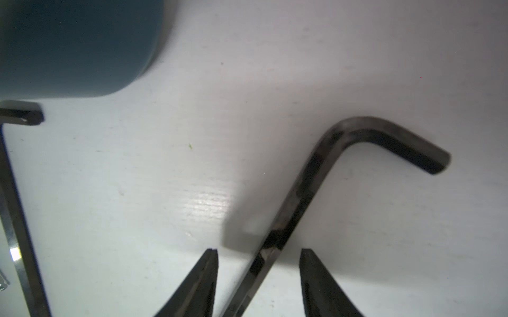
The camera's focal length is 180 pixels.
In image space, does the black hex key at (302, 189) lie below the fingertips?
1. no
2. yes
1. no
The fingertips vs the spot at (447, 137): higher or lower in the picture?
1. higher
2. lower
2. lower
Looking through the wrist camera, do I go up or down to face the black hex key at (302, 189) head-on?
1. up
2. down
1. up
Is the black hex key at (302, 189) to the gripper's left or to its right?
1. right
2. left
1. right
